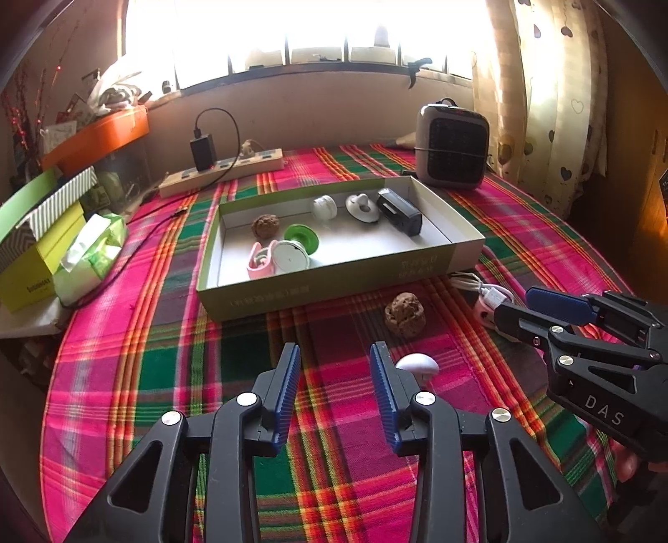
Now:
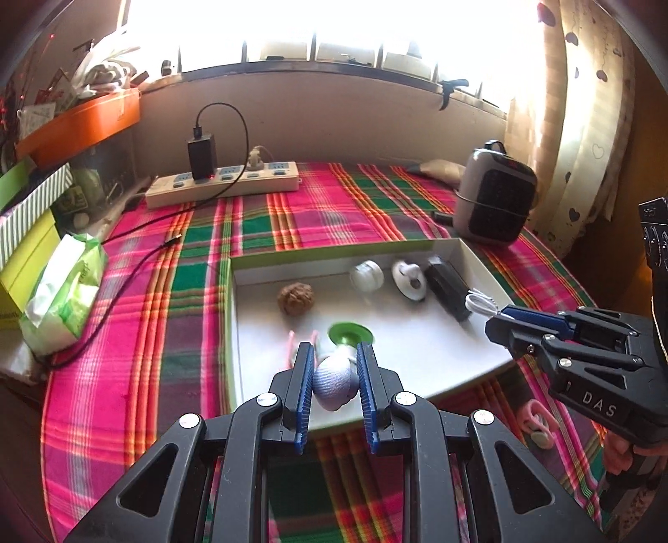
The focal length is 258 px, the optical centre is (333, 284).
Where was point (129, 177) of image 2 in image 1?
[144, 180]
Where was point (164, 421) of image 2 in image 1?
[158, 318]
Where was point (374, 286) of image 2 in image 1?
[329, 214]
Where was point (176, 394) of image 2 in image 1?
[171, 299]
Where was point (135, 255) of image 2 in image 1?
[151, 226]
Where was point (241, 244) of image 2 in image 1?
hidden
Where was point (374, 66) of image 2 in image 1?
[342, 60]
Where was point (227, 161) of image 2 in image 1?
[225, 156]
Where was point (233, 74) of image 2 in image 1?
[223, 85]
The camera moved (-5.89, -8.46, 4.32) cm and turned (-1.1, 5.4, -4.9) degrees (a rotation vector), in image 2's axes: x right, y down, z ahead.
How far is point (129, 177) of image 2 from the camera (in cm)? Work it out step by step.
In image 1: (144, 180)
Lens distortion: too large to triangulate
Depth by eye ≈ 37.7 cm
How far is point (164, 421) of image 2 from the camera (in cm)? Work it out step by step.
In image 1: (158, 318)
Lens distortion: too large to triangulate
Depth by eye ≈ 13.3 cm
